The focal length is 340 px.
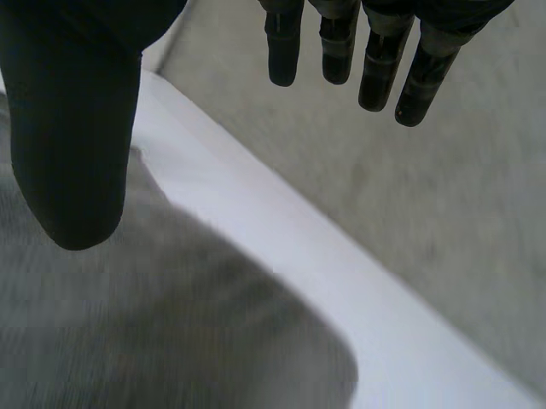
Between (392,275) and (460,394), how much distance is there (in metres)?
0.21

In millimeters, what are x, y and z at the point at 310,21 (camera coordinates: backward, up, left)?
(-668, 360, -82)

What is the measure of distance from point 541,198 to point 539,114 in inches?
4.85

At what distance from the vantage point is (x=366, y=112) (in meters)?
0.61

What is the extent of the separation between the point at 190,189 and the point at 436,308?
0.44 metres

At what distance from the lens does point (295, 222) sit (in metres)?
0.56

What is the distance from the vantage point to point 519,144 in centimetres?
49.7

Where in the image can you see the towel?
[129,324]

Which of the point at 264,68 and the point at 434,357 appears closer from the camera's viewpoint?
the point at 434,357

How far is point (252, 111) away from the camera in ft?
2.44

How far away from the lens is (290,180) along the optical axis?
0.69 metres

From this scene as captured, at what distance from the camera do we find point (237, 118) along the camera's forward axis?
2.507ft

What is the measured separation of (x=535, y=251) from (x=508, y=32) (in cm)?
33.1

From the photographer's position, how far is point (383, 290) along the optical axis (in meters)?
0.53

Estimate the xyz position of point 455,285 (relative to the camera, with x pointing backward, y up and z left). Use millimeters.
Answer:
(-543, -137, -303)

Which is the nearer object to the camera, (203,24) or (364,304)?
(364,304)

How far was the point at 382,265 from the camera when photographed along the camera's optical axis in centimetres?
60.1
